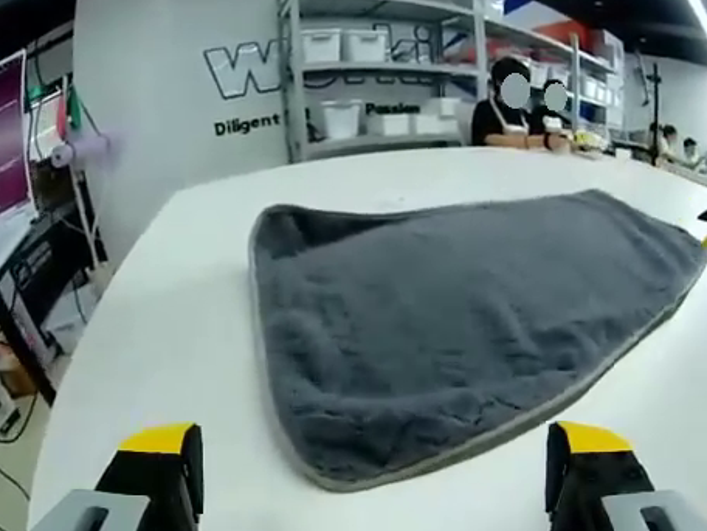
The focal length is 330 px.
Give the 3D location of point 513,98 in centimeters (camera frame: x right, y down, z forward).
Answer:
(83.7, -90.6, 144.4)

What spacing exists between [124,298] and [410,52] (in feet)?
10.40

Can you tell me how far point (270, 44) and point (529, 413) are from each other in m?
2.87

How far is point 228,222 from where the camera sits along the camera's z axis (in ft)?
1.77

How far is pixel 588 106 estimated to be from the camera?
3368 mm

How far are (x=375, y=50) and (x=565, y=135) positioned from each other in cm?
144.2

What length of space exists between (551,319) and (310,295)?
0.673ft

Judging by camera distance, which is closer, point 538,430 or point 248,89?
point 538,430

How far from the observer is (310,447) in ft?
0.47

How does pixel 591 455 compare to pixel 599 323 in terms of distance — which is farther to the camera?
pixel 599 323

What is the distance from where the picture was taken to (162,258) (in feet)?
1.42

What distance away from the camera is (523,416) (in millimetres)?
150

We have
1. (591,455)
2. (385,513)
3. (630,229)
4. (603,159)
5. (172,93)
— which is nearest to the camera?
(591,455)

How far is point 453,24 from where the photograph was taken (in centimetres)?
244.8

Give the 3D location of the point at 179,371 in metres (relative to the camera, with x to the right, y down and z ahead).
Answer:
(-0.136, 0.080, 0.219)

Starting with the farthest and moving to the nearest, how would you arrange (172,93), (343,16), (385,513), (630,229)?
(343,16) > (172,93) > (630,229) > (385,513)

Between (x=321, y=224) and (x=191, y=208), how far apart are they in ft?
1.50

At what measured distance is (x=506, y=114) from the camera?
1495 mm

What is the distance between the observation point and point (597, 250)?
0.33m

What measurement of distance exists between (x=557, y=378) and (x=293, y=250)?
297 mm

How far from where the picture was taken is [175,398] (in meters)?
0.20

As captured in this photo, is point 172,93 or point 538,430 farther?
point 172,93

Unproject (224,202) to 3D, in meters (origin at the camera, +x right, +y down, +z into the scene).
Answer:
(-0.284, -0.139, 0.675)
